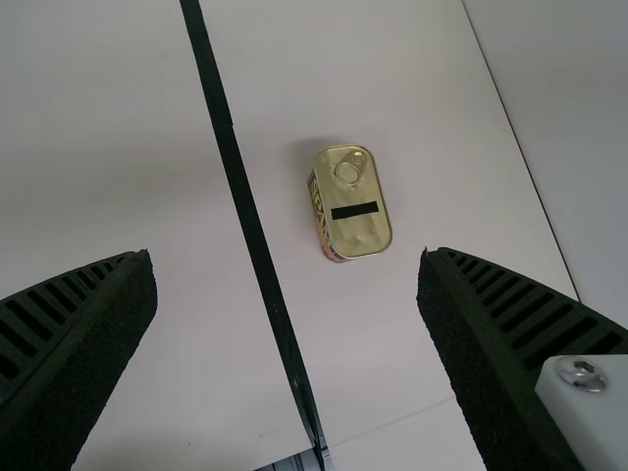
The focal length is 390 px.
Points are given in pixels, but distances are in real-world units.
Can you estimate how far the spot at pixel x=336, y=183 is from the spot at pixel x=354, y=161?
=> 28 mm.
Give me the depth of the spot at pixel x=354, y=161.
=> 342 mm.
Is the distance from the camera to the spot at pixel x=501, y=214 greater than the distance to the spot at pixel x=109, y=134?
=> Yes.
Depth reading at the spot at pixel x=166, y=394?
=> 323 mm.
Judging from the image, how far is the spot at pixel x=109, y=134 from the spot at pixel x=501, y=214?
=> 401 mm.
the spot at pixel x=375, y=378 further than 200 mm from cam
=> Yes.
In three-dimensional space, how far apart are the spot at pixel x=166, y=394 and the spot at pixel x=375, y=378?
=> 184 mm.
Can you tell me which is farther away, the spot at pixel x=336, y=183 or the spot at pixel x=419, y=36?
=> The spot at pixel x=419, y=36.
